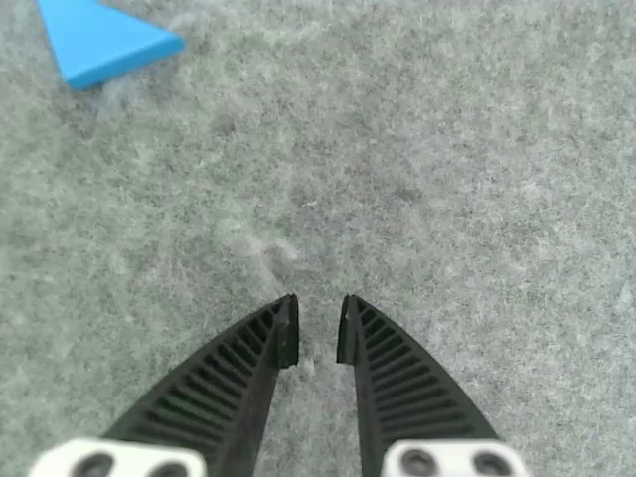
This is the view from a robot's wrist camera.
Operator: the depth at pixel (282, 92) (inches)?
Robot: 6.2 in
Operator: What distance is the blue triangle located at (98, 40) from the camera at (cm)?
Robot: 13.5 cm
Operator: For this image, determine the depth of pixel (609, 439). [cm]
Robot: 16.7 cm
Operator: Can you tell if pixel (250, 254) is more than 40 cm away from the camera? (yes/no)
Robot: no
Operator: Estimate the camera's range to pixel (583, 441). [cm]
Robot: 16.5 cm
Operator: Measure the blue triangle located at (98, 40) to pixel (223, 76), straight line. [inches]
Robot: 1.5 in
